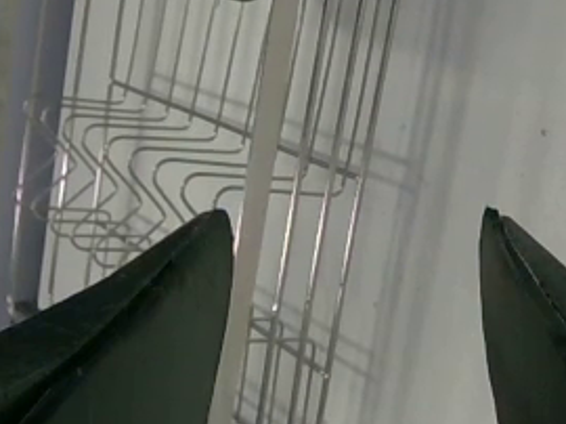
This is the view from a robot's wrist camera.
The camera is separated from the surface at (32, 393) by 75 millimetres.
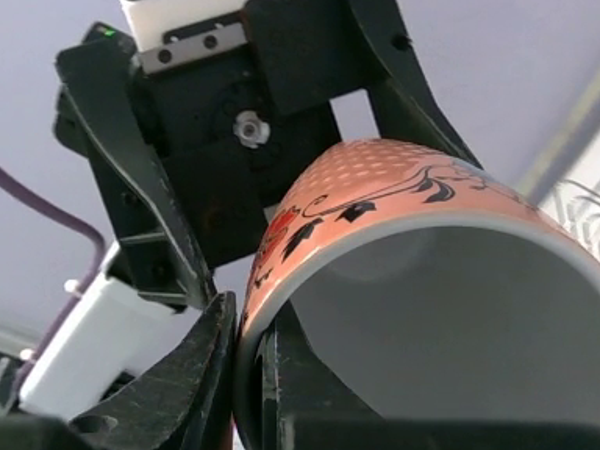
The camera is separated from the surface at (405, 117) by 227 millimetres.
